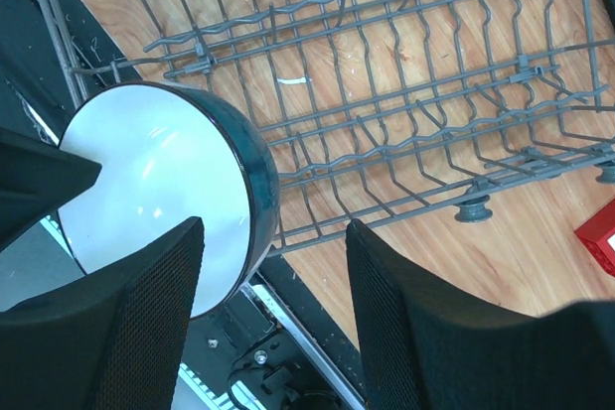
What's the horizontal offset of the bowl at x=181, y=152 from the tool tip in this view in cm? Answer: Left 5.3 centimeters.
From the fingertips, how far forward (along the gripper axis) is the bowl at x=181, y=152 in cm? Answer: 7.4 centimeters.
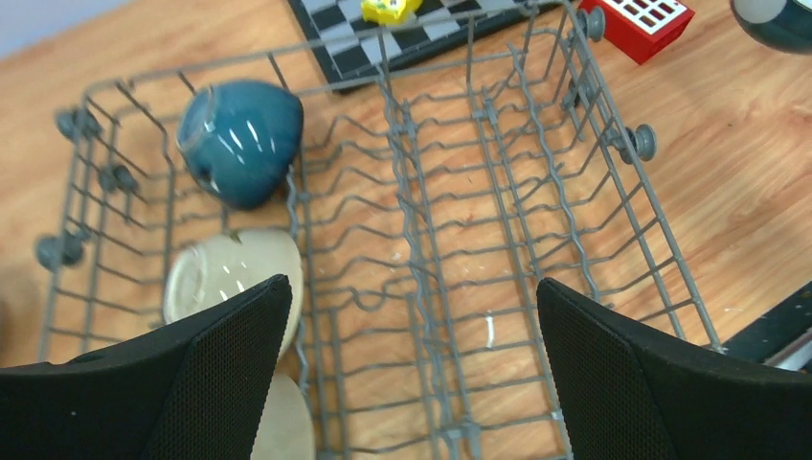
What's the horizontal offset of the beige bowl at x=232, y=261 from the tool tip in this view in cm? Answer: Left 12.9 centimeters.
From the fingertips, how far forward (along the gripper axis) is the beige bowl at x=232, y=261 in cm? Answer: 8.8 centimeters.
